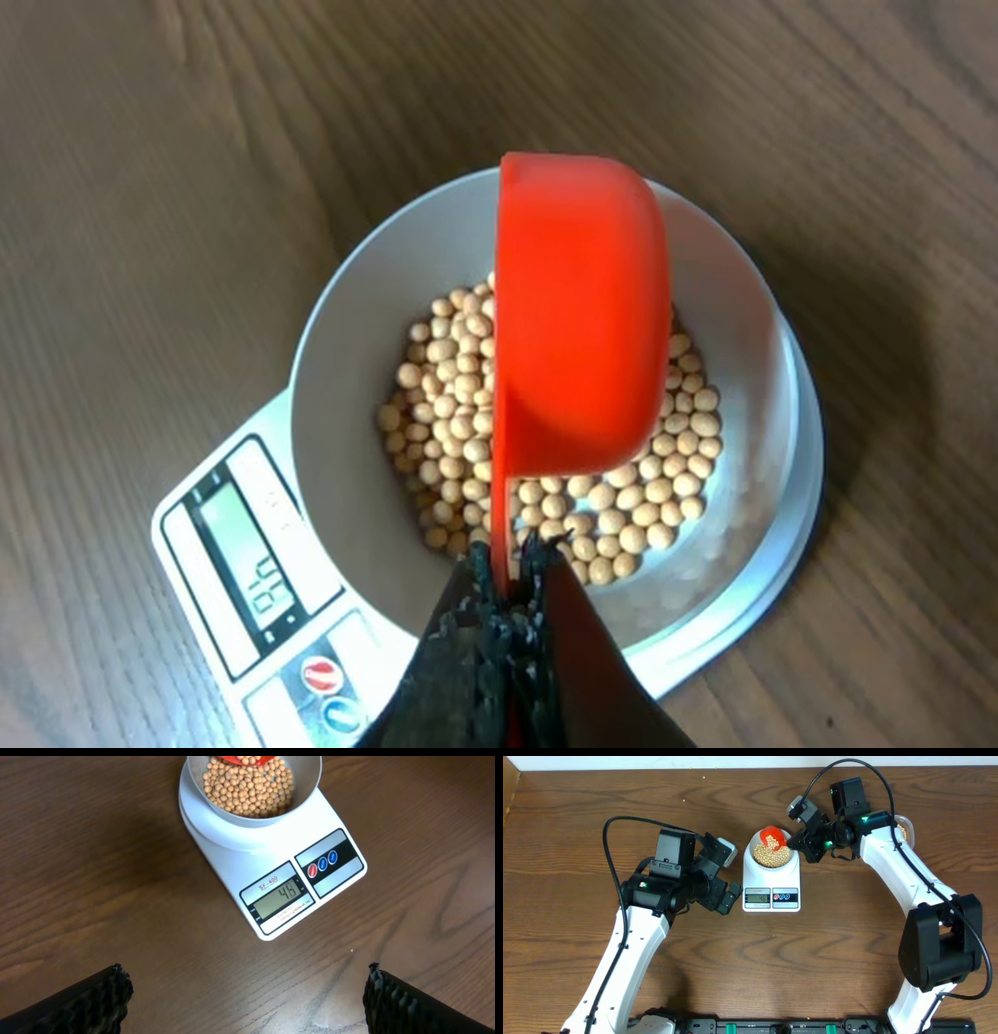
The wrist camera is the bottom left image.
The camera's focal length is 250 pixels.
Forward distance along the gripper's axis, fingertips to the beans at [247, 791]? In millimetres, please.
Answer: The fingertips would come level with the beans at [247, 791] after a forward move of 197 millimetres.
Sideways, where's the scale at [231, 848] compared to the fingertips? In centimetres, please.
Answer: In the left-right direction, the scale at [231, 848] is displaced from the claw by 1.8 centimetres left.
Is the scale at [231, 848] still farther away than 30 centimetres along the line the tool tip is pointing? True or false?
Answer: false
